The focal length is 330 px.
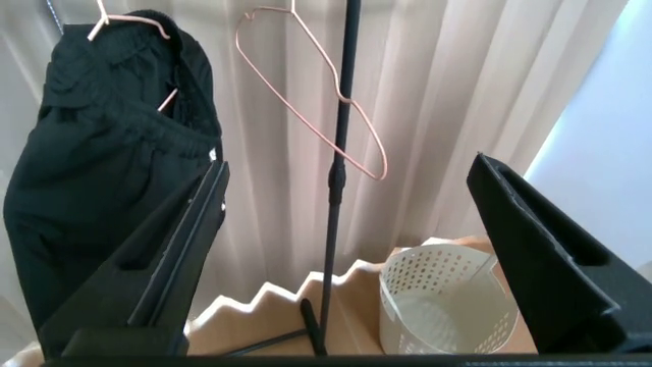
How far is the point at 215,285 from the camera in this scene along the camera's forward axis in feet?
3.856

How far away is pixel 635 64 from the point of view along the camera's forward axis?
3.149 ft

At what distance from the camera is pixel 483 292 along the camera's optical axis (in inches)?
44.32

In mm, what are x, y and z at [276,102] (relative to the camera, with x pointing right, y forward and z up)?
(-110, 792, 187)

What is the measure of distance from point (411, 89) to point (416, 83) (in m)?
0.020

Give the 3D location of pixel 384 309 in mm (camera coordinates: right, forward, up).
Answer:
(184, 1002, -385)

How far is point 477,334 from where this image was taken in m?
1.120

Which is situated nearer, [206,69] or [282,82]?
[206,69]

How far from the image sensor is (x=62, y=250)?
33.7 centimetres

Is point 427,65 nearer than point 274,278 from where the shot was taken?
Yes

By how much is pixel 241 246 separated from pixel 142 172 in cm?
69.1

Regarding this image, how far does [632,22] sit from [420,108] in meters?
0.648

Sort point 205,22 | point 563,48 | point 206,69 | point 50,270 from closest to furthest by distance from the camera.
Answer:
point 50,270
point 206,69
point 205,22
point 563,48

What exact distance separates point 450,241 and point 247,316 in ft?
3.119

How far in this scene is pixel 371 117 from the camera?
912 millimetres

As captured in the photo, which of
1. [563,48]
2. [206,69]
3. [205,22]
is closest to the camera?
[206,69]

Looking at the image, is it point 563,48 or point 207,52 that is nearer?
point 207,52

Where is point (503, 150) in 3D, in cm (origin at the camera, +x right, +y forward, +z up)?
(65.6, 121.1, 11.3)

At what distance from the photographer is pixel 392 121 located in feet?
3.150

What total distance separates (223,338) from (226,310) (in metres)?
0.110

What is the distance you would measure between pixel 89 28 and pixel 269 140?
20.06 inches

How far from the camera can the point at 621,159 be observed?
1.029 meters

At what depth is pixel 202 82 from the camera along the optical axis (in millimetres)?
499
